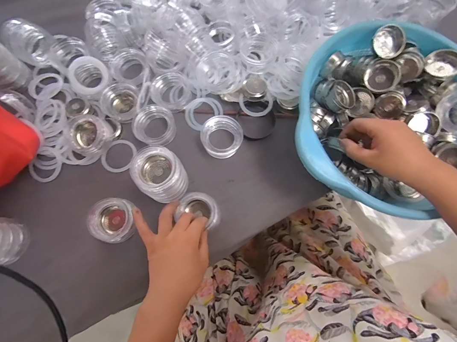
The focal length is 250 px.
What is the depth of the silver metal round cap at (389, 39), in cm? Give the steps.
Opposite edges: (389, 24), (389, 59)
True size ≈ 5.1 cm
Apparent size = 59 - 24 = 35 px
Distance = focal length · true size / apparent size = 250 · 5.1 / 35 = 36.4 cm
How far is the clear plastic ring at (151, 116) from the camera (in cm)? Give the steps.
Opposite edges: (131, 125), (175, 125)
True size ≈ 7.6 cm
Apparent size = 175 - 131 = 44 px
Distance = focal length · true size / apparent size = 250 · 7.6 / 44 = 43.2 cm
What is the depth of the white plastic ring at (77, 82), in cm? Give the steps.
Opposite edges: (66, 75), (110, 75)
True size ≈ 7.7 cm
Apparent size = 110 - 66 = 44 px
Distance = focal length · true size / apparent size = 250 · 7.7 / 44 = 43.8 cm
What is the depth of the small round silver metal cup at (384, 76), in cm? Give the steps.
Opposite edges: (363, 76), (401, 76)
True size ≈ 5.7 cm
Apparent size = 401 - 363 = 38 px
Distance = focal length · true size / apparent size = 250 · 5.7 / 38 = 37.5 cm
